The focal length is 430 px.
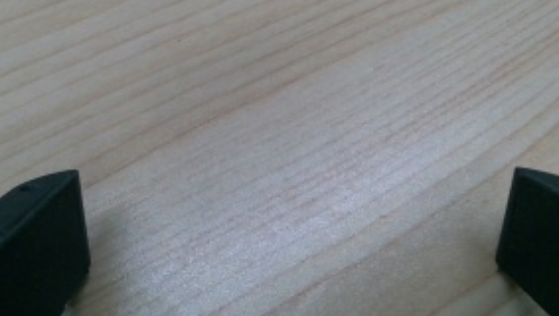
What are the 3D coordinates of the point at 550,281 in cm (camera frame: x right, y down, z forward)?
(5.3, 2.4, 8.8)

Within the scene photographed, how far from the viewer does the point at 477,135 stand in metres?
0.139

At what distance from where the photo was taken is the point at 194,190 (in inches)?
4.82

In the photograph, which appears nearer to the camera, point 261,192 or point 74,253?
point 74,253

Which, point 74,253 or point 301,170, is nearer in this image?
point 74,253

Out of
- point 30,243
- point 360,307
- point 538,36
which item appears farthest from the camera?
point 538,36

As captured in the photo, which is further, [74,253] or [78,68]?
[78,68]

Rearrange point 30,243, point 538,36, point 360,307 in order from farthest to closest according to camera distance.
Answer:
point 538,36 → point 360,307 → point 30,243

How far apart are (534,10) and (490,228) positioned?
89mm

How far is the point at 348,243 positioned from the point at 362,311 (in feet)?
0.058

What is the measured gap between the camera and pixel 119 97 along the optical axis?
0.133m

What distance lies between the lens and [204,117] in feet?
0.435

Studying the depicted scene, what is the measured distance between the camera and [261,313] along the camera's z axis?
11.0 centimetres

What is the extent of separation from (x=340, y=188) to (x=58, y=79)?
9.6cm

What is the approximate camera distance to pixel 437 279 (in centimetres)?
11.7

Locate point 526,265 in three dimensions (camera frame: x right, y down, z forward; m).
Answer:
(0.052, 0.023, 0.094)

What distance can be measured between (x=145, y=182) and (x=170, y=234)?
0.017 meters

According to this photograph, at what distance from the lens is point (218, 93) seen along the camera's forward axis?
0.137 meters

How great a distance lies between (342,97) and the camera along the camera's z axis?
0.140 metres

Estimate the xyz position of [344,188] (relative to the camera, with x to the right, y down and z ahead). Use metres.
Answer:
(0.019, 0.009, 0.127)

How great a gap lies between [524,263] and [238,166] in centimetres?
7.4

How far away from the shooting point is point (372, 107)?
14.0 centimetres

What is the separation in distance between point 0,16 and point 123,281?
4.17 inches
